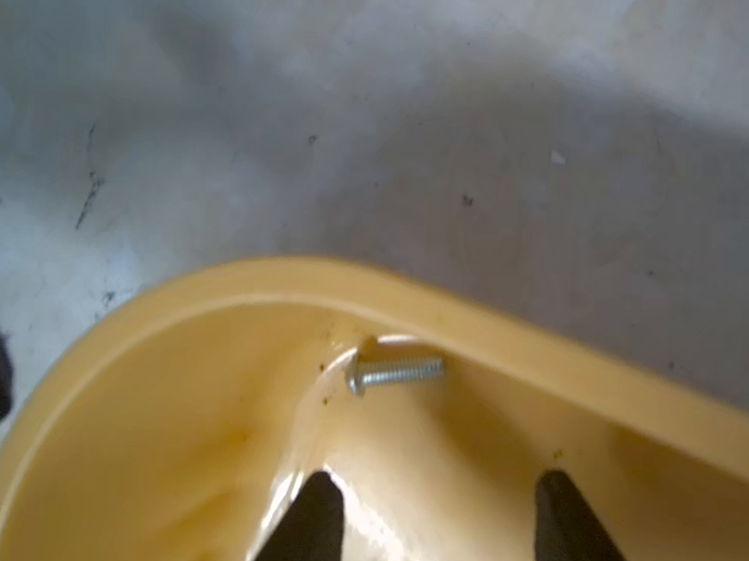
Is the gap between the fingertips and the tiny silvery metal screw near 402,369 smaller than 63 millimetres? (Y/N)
Y
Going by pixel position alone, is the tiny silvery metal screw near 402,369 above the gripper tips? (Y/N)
Y
